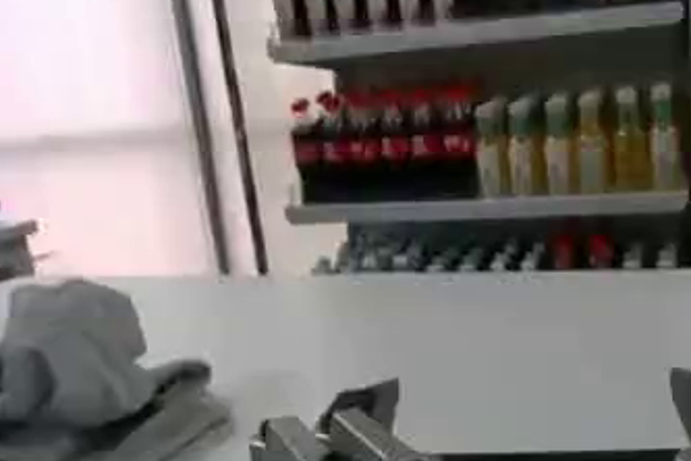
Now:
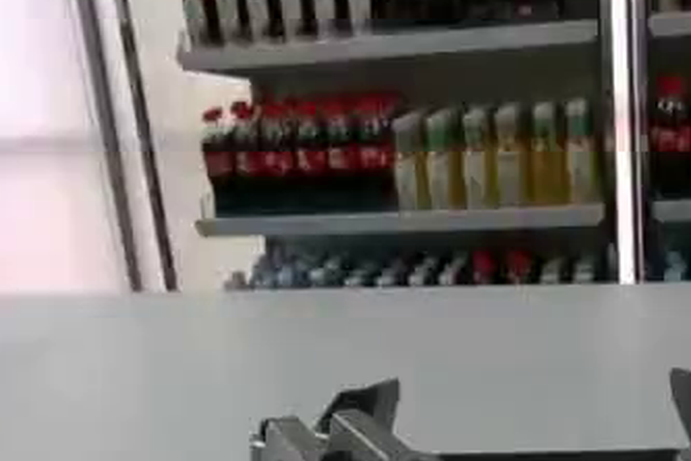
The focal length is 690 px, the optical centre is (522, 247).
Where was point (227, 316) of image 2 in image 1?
[332, 298]
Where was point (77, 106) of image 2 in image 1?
[173, 100]
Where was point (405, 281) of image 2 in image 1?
[486, 266]
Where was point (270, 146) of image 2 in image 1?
[356, 135]
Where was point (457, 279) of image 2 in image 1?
[538, 264]
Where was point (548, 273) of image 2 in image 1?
[631, 259]
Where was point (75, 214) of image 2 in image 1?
[171, 203]
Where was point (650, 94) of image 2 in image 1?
out of view
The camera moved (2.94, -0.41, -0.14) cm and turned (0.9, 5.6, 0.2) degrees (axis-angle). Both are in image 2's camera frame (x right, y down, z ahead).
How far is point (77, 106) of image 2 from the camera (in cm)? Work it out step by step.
In image 1: (173, 100)
Lens distortion: small
Without the rotation = (173, 100) rotated by (-0.9, -5.6, -0.2) degrees = (84, 105)
Disparity in x = 84 − 77 = 7 px, too small to triangulate
Depth ≈ 216.6 cm
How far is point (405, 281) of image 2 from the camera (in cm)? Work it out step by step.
In image 1: (486, 266)
Lens distortion: small
Without the rotation = (486, 266) rotated by (-0.9, -5.6, -0.2) degrees = (418, 277)
Disparity in x = 418 − 405 = 13 px
Pixels from centre = 418 − 522 = -104 px
Depth = (focal length × move right − pixels from centre × move ahead) ÷ disparity = (690 × 2.94 − (-104) × (-0.14)) ÷ 13 = (2028.6 − 14.56) ÷ 13 = 2014.04 ÷ 13 = 154.9 cm
